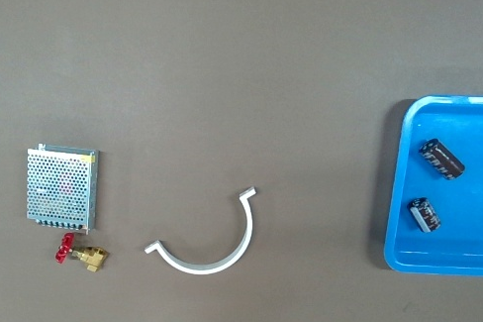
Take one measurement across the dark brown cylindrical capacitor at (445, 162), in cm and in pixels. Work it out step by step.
Actual size ≈ 6.9 cm
Edge pixels: (425, 142), (459, 176)
Size in the image = √((459 − 425)² + (176 − 142)²) = 48 px
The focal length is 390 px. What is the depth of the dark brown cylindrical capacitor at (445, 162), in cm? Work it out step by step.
Depth = focal length × actual size / size in the image = 390 × 6.9 / 48 = 56.1 cm
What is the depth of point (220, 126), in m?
0.589
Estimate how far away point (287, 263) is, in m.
0.632
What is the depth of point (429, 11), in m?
0.537
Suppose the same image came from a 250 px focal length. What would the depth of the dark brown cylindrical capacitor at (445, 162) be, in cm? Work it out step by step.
Depth = focal length × actual size / size in the image = 250 × 6.9 / 48 = 35.9 cm
